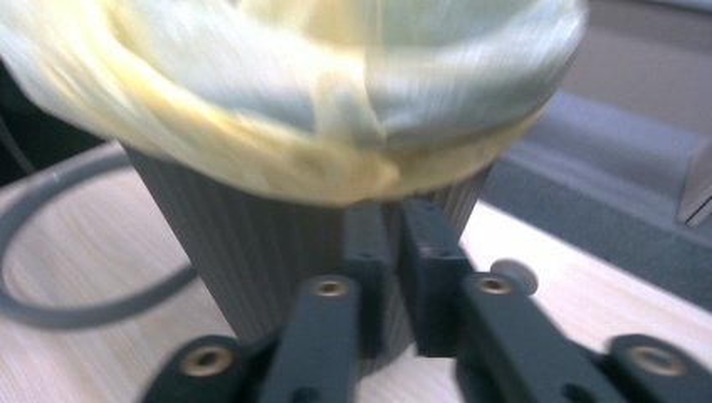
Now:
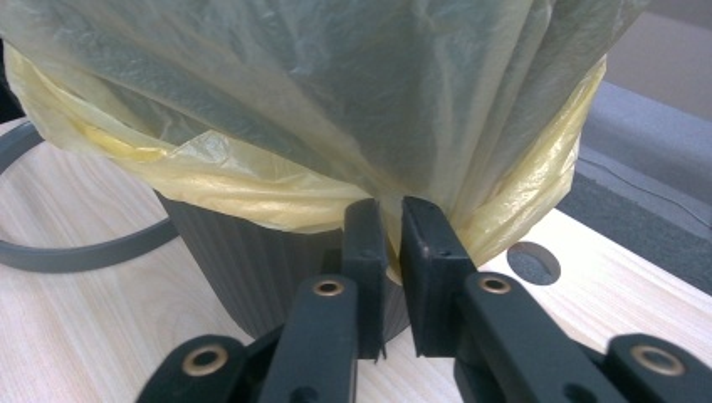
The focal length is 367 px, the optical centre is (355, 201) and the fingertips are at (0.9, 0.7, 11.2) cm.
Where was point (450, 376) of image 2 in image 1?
[450, 385]
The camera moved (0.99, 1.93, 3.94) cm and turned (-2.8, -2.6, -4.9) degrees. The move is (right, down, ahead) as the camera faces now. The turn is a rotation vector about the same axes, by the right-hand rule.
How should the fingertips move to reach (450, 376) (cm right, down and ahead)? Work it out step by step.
Same point in image 1: (450, 385)
Lens distortion: small
With the camera's turn undone = (450, 385) rotated by (2.8, 2.6, 4.9) degrees = (450, 373)
Parallax in y = 373 - 376 = -3 px, too small to triangulate
Depth by eye ≈ 26.7 cm
Right of the camera ≈ 7.0 cm
Down from the camera ≈ 12.9 cm
Offset = (right, down, depth) - fingertips = (7.0, 12.9, 26.7) - (0.9, 0.7, 11.2) = (6.1, 12.2, 15.5) cm
If I closed now, would that point be between the fingertips? no
